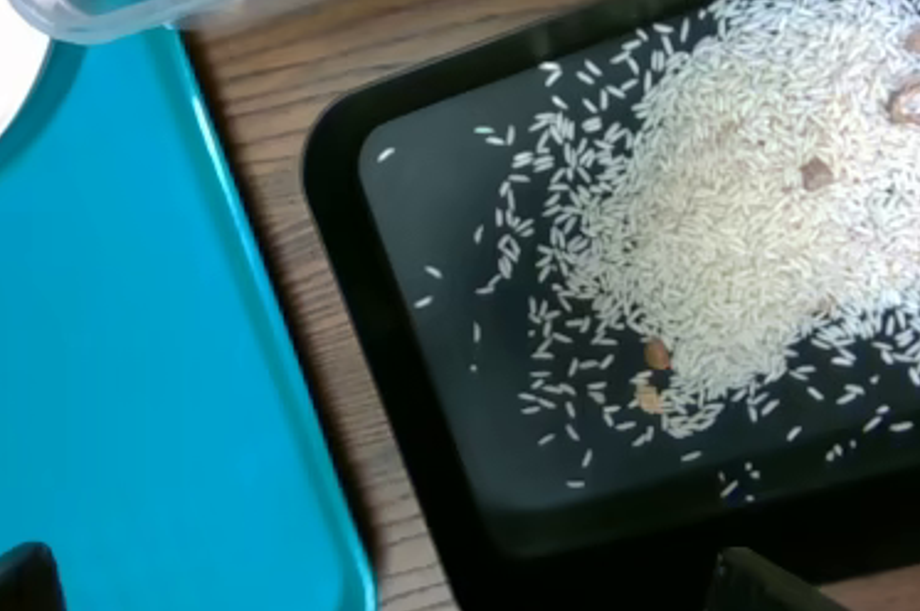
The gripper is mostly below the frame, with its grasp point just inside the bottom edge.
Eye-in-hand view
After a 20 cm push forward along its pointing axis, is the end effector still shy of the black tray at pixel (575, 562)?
no
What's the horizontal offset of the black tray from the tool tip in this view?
7.0 cm to the right
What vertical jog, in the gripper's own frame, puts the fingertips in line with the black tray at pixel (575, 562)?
13.7 cm down
